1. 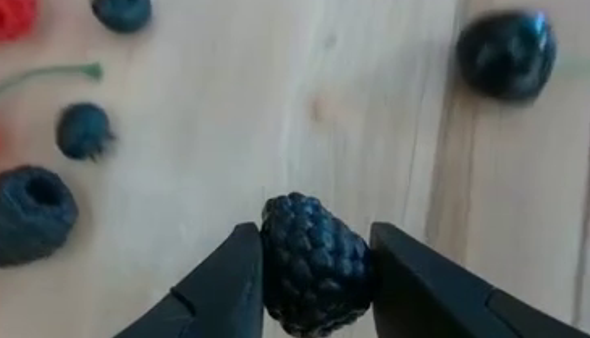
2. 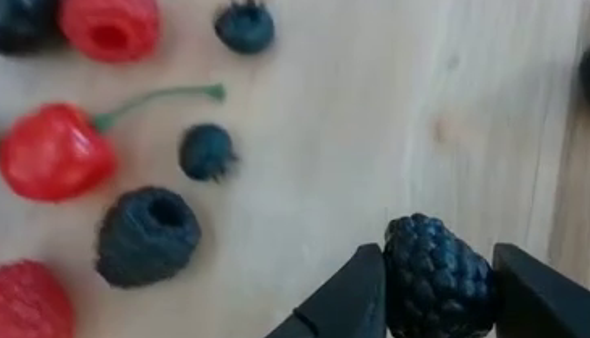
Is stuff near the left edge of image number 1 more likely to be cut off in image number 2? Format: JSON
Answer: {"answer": "no"}
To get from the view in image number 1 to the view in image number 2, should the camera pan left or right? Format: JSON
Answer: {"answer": "left"}
